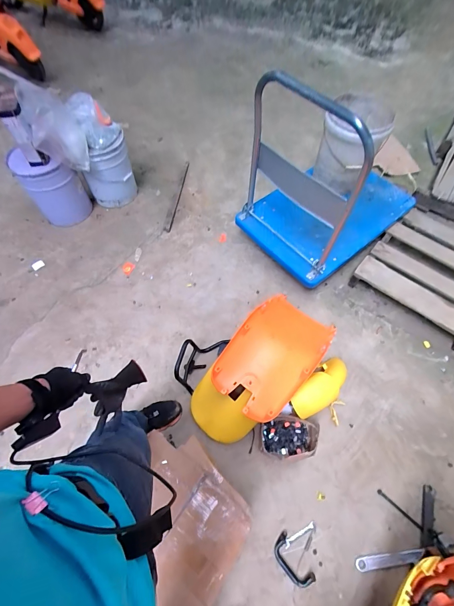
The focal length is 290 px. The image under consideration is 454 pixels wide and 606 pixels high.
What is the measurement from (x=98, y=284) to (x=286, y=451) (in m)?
1.185

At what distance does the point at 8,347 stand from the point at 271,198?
57.71 inches

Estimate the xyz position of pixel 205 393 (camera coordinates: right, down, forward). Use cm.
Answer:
(-8.7, 37.0, 119.1)

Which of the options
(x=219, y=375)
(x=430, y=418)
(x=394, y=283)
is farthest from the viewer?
(x=394, y=283)

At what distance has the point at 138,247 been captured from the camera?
5.220ft

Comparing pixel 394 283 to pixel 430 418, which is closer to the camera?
pixel 430 418

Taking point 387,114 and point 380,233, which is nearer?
point 387,114

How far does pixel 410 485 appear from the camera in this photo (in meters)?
1.092

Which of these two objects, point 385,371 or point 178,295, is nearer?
point 385,371

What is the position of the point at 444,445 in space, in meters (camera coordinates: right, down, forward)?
(0.862, 0.563, 1.160)

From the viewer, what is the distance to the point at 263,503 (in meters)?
1.073

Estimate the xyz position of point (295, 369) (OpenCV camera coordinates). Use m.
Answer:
(0.239, 0.234, 1.025)

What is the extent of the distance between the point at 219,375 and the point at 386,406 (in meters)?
0.727

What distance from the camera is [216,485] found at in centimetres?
90.5

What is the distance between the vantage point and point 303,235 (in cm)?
150.6

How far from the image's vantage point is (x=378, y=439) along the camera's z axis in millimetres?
1163

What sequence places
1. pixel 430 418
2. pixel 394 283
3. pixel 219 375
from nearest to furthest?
pixel 219 375
pixel 430 418
pixel 394 283

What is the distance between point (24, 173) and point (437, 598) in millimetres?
2238

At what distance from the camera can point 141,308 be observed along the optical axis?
1.448m

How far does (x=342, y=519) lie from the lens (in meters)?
1.030

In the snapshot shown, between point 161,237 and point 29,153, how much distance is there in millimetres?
717

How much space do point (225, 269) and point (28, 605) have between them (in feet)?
4.534

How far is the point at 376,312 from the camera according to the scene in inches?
56.59
